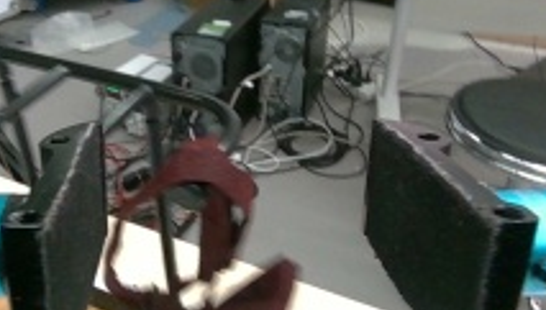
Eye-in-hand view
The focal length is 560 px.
From where the camera is, is point (506, 21) the more distant one compared to point (398, 262)?
A: No B: Yes
B
Tell me the distance from the viewpoint to point (262, 229).
A: 2 ft B: 5 ft C: 3 ft D: 1 ft
B
Checking: how far is point (252, 83) from point (178, 8)?
A: 4 ft B: 13 ft C: 7 ft
A
Judging by depth only, is point (178, 8) nearer to the viewer than point (380, 83)?
A: No B: Yes
A
What's the distance from my viewpoint to point (252, 83)?
A: 5 ft B: 2 ft
A
